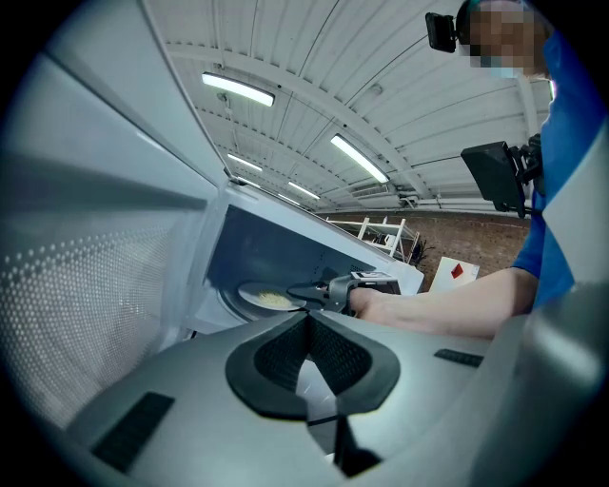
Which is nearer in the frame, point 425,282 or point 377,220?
point 425,282

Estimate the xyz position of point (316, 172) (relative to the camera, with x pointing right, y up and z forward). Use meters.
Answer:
(0.295, 1.909, 3.684)

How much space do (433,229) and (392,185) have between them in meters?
1.27

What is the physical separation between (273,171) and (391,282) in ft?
16.92

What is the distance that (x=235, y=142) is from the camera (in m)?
3.46

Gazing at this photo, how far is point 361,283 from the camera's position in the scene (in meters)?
0.19

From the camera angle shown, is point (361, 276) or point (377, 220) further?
point (377, 220)

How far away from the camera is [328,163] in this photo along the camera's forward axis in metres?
3.19

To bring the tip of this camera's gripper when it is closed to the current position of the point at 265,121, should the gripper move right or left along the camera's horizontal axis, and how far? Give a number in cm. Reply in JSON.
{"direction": "left", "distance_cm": 81.9}

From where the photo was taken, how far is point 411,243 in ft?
8.01

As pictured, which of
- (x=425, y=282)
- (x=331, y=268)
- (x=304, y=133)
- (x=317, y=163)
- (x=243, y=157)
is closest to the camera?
(x=331, y=268)

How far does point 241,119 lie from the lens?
2.47m

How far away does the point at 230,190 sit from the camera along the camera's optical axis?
0.530 feet

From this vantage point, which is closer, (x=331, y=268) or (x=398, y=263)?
(x=398, y=263)

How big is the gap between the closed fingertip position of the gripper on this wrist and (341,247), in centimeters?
14.2

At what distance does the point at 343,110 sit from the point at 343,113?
0.158ft

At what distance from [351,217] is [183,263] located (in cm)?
446.7

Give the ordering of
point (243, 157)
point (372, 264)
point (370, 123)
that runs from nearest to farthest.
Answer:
point (372, 264) < point (370, 123) < point (243, 157)

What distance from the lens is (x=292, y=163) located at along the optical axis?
148.17 inches

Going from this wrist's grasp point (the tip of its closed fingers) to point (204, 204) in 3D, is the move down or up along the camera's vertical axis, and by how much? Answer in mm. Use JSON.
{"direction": "up", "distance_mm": 87}

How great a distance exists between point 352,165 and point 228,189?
338.7cm

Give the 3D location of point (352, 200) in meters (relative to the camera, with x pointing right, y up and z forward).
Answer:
(1.428, 1.289, 4.162)

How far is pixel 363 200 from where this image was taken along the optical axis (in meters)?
3.73

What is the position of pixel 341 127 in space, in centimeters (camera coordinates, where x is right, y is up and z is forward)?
(58.0, 187.5, 194.7)

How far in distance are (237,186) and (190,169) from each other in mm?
99

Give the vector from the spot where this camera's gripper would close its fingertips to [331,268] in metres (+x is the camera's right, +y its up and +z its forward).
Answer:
(0.068, -0.023, 0.300)

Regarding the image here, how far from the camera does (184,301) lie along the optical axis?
0.14 metres
